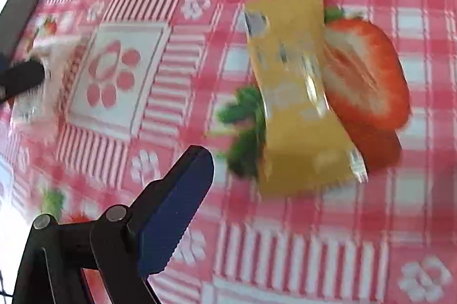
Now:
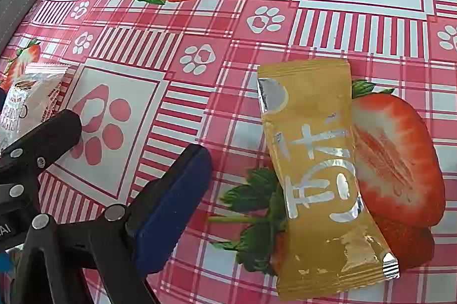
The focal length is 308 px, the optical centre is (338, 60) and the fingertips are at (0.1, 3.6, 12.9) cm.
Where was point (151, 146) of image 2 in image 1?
[158, 81]
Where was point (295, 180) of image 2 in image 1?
[271, 87]
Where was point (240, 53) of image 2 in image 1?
out of view
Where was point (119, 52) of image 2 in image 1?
[128, 12]
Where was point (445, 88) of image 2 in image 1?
[410, 10]
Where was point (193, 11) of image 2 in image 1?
out of view
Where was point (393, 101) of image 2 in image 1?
[362, 23]
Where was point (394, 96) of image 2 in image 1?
[363, 19]
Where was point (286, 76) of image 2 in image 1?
[268, 8]
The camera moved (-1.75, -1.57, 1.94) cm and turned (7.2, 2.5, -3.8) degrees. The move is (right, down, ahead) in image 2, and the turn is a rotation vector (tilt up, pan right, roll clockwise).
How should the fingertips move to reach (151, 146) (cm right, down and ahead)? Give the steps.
Same point in image 1: (158, 81)
Lens distortion: too large to triangulate
Depth ≈ 11.2 cm
Right of the camera ≈ -8.1 cm
Down from the camera ≈ 3.8 cm
From the fingertips = (right, down, depth) − fingertips = (-8.1, 3.8, 11.2) − (0.1, 3.6, 12.9) = (-8.2, 0.2, -1.7) cm
Would the fingertips close on that exact spot? no
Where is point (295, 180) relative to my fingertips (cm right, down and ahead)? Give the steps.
Same point in image 1: (271, 87)
Lens distortion: too large to triangulate
Depth ≈ 9.3 cm
Right of the camera ≈ -1.4 cm
Down from the camera ≈ 3.8 cm
From the fingertips = (right, down, depth) − fingertips = (-1.4, 3.8, 9.3) − (0.1, 3.6, 12.9) = (-1.5, 0.2, -3.6) cm
Would the fingertips close on that exact spot? maybe
